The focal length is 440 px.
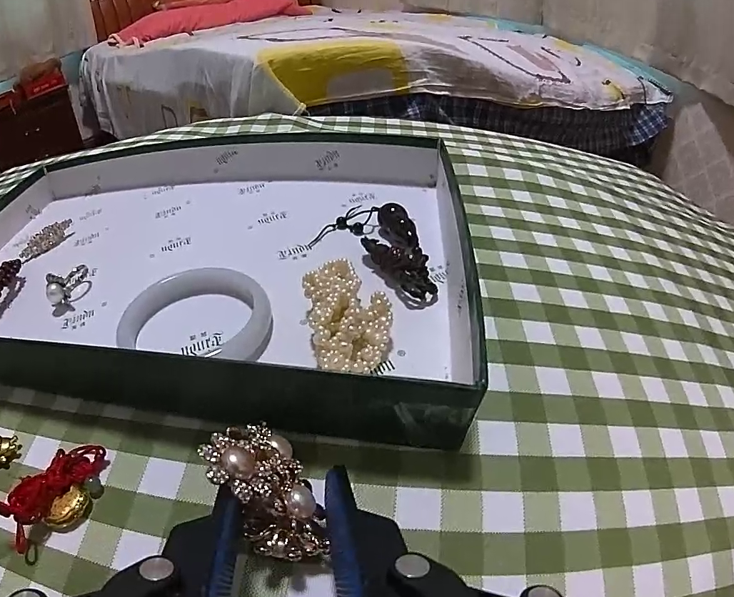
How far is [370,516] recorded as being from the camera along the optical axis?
8.8 cm

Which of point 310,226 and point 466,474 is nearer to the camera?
point 466,474

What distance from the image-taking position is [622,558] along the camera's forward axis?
0.362ft

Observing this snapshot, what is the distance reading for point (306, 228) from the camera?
9.81 inches

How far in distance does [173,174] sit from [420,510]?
11.44 inches

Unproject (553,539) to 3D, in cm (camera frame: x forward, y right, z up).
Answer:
(11.7, 6.4, -7.2)

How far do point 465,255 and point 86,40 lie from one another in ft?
8.043

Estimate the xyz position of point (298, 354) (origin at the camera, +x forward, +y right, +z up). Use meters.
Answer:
(0.172, -0.027, -0.022)

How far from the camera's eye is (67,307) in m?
0.195

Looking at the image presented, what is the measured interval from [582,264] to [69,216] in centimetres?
36.2

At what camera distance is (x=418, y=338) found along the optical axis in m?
0.182

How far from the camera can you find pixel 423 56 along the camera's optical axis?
1.938 feet

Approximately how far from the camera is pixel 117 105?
1227 mm

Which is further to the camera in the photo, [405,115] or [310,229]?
[405,115]

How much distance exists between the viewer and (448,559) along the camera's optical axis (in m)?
0.112

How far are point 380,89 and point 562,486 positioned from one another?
56.8 cm

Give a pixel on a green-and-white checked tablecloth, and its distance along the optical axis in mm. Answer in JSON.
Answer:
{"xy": [617, 345], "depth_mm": 189}

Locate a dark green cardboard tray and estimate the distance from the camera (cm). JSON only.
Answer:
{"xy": [181, 388], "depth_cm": 13.3}

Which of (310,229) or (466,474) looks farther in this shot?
(310,229)
